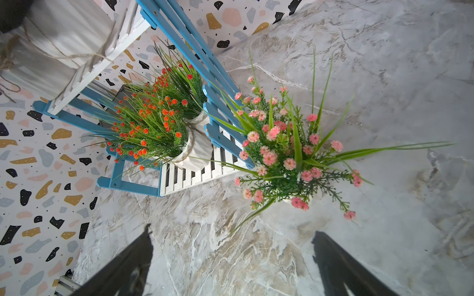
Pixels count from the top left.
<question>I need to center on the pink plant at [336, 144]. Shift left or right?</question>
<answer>Right</answer>
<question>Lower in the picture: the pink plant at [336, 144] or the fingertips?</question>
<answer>The fingertips</answer>
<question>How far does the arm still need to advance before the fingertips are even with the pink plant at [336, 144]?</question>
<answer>Approx. 82 mm</answer>
